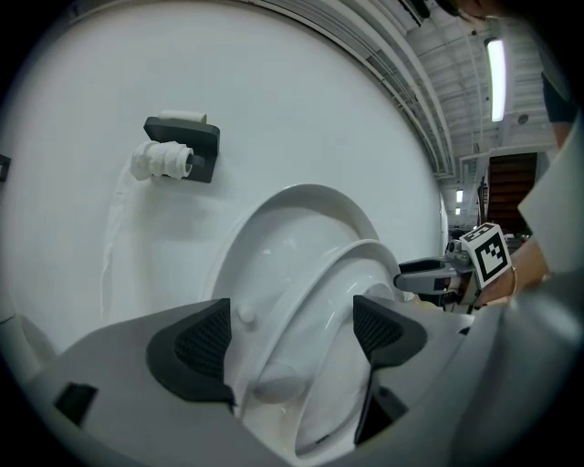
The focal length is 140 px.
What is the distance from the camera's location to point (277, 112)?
368mm

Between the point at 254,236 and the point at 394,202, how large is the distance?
36.30 inches

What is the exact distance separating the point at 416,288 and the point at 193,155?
1.426 ft

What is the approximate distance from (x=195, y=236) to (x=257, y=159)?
25.3cm

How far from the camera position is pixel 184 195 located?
0.852 ft

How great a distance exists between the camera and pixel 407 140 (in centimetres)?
108.5

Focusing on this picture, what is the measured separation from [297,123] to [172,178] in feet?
1.378

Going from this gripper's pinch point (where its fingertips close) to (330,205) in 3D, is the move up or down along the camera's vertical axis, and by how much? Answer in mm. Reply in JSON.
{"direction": "up", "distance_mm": 98}

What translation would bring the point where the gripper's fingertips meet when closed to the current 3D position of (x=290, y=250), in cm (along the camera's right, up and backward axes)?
(-1.1, 3.2, -6.2)

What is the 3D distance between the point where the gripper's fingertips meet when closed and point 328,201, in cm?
14.8

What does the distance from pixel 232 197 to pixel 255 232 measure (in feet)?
0.730

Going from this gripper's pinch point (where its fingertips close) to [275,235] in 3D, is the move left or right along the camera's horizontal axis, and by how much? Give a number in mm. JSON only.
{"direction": "left", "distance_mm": 29}

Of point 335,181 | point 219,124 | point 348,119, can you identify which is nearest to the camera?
point 219,124

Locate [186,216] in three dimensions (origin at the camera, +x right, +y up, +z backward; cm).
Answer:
(-23.7, 3.8, -26.3)

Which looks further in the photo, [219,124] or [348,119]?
[348,119]

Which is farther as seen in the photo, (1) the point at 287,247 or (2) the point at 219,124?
(2) the point at 219,124

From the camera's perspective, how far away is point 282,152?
377mm

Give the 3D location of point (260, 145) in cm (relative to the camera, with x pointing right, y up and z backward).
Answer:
(-9.1, 24.9, -34.5)

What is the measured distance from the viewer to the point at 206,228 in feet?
0.936

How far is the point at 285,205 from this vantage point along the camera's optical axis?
16.2 centimetres

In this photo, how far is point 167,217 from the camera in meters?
0.242

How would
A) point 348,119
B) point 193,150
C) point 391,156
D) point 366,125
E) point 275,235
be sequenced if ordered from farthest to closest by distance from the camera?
point 391,156 → point 366,125 → point 348,119 → point 193,150 → point 275,235

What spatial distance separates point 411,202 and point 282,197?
1.281 metres

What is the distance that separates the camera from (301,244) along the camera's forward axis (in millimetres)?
182

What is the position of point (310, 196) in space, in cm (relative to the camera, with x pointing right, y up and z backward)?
(2.4, 5.0, -18.2)

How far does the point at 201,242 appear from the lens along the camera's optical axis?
27.9 cm

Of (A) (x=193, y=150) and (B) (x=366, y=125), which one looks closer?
(A) (x=193, y=150)
